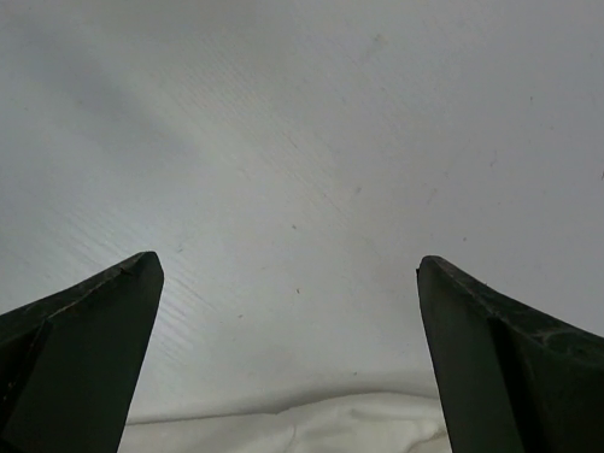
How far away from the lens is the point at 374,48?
0.299 meters

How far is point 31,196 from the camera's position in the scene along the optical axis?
0.247 metres

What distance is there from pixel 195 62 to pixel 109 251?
0.118 meters

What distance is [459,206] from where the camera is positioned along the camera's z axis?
366mm

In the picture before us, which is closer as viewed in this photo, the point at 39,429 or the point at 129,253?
the point at 39,429

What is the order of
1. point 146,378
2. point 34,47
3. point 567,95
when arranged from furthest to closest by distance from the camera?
1. point 567,95
2. point 146,378
3. point 34,47

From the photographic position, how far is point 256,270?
31.3 cm

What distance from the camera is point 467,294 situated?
0.106 m

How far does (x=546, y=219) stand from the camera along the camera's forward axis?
1.346 feet

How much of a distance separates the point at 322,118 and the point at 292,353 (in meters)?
0.167

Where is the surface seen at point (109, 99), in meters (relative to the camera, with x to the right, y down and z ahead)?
(-0.102, -0.067, 0.248)

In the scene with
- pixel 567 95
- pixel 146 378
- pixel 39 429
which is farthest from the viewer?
pixel 567 95

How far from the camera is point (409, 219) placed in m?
0.350

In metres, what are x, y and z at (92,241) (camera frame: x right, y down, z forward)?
(-0.118, 0.008, 0.266)

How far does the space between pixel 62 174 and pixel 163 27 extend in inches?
3.73

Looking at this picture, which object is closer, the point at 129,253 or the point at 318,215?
the point at 129,253

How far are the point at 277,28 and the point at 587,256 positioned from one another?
36.6 centimetres

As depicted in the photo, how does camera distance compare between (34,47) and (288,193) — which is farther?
(288,193)

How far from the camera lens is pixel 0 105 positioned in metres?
0.230

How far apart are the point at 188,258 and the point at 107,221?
52 millimetres

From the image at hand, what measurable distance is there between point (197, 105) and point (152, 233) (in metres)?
0.079

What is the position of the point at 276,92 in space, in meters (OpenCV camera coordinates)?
(-0.015, -0.081, 0.282)

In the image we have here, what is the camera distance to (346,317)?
0.354 metres
